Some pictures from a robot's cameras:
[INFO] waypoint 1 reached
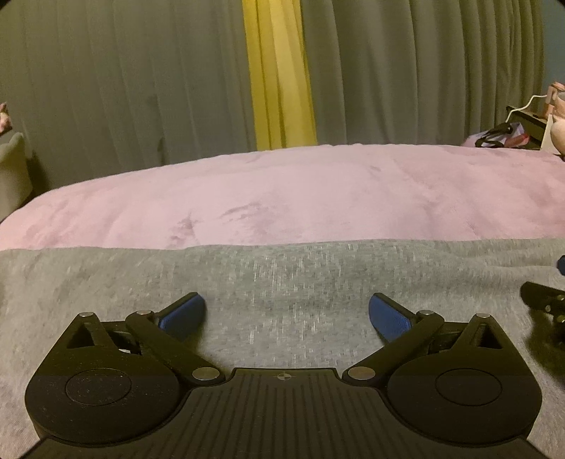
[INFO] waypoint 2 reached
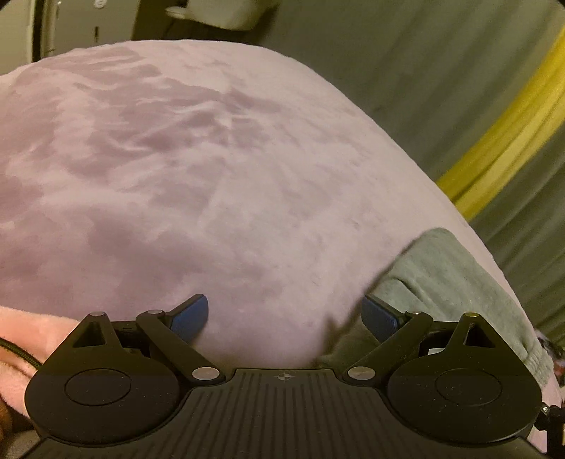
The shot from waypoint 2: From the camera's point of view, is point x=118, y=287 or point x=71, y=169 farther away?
point x=71, y=169
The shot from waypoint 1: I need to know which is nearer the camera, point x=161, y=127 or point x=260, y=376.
point x=260, y=376
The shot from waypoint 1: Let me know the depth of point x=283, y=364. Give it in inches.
5.1
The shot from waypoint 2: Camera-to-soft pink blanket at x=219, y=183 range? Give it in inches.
8.2
